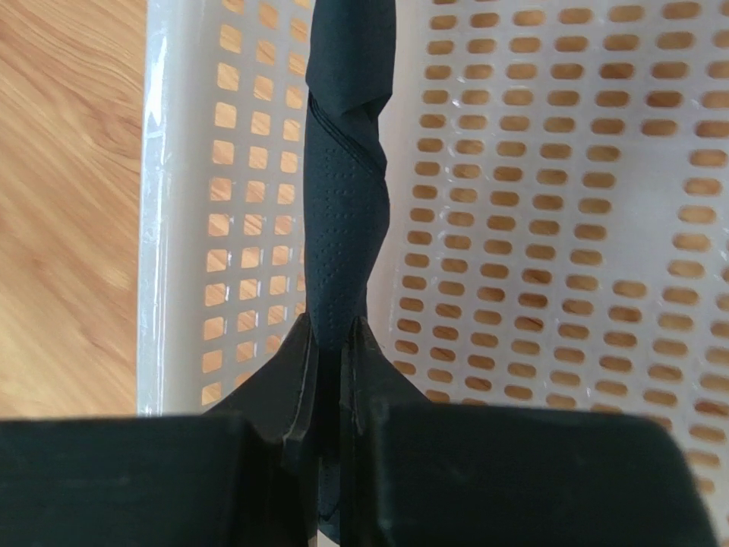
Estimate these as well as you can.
<question>Need depth of the spot at (x=153, y=162) from the camera. Reply in plain English.</question>
<answer>13.9 cm from the camera.</answer>
<question>how far away is the spot at (x=494, y=134) from the camera in this shot
Reply in plain English.</question>
<answer>Maybe 19.6 cm.</answer>
<question>Let me know the depth of the spot at (x=601, y=296). Reply in plain English.</question>
<answer>It's about 18.8 cm away.</answer>
<question>what is distance of the spot at (x=514, y=157) to the camera
Reply in plain English.</question>
<answer>Around 19.4 cm.</answer>
<question>Is the spot at (x=402, y=355) less than 41 cm away from where the picture was taken? (Y/N)</question>
<answer>Y.</answer>
<question>Estimate the camera's range to the spot at (x=311, y=371). Reply in plain English.</question>
<answer>Roughly 10.2 cm from the viewpoint.</answer>
<question>Tell me the distance from the viewpoint to the spot at (x=724, y=239). Reply in plain English.</question>
<answer>I'd say 17.4 cm.</answer>
